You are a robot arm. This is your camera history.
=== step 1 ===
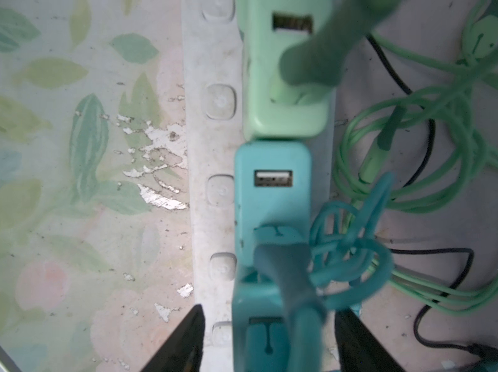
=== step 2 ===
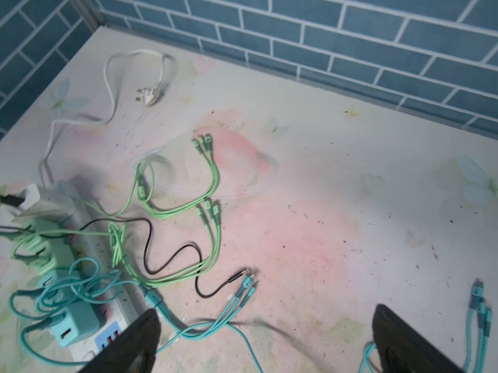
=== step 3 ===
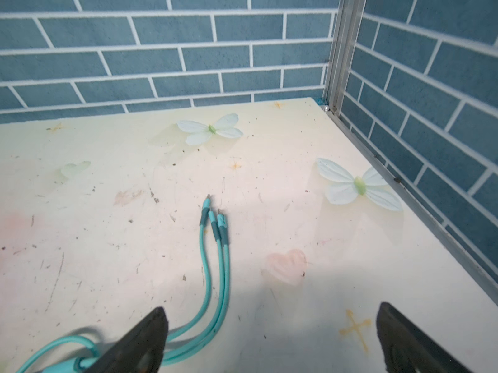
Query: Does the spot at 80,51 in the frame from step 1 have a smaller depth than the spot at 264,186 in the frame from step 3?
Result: yes
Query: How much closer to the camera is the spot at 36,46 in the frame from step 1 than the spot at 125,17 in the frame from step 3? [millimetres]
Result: 214 mm
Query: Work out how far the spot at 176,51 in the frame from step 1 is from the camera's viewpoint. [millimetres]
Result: 136 mm
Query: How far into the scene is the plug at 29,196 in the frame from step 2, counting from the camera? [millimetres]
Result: 320 mm
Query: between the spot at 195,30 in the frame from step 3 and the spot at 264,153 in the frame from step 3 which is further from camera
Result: the spot at 195,30 in the frame from step 3
